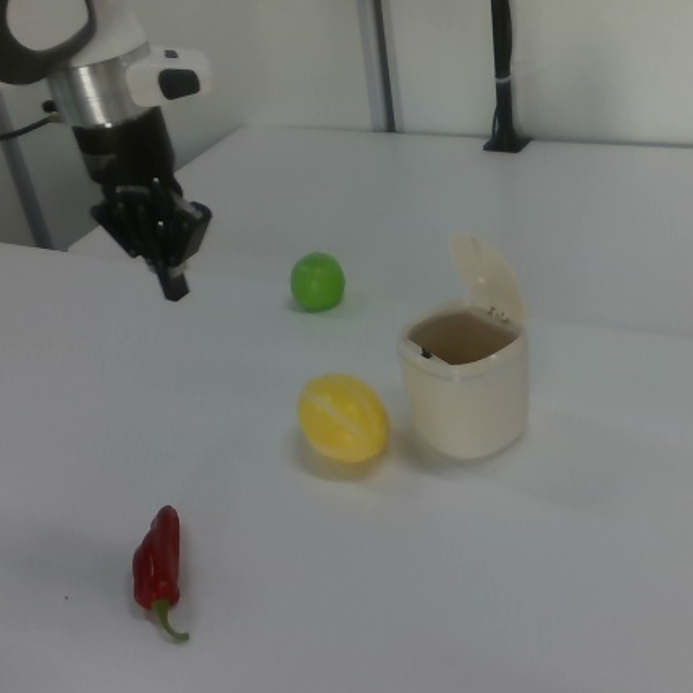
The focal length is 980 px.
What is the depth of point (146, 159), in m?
0.807
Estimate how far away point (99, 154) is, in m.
0.800
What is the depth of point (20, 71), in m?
0.683
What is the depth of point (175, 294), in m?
0.898
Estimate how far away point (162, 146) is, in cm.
81.8
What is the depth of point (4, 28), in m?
0.659
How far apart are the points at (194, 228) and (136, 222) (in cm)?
6.3
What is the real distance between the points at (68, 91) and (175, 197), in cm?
12.2
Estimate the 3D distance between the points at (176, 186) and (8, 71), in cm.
18.6
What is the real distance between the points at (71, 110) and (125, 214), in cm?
10.7
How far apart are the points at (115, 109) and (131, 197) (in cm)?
9.6
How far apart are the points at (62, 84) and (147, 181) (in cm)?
10.4
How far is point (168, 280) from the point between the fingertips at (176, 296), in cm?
2.6
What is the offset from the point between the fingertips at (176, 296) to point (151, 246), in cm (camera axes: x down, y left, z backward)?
-4.3, 1.7, 3.3
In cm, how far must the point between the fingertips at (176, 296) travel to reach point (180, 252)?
6.8
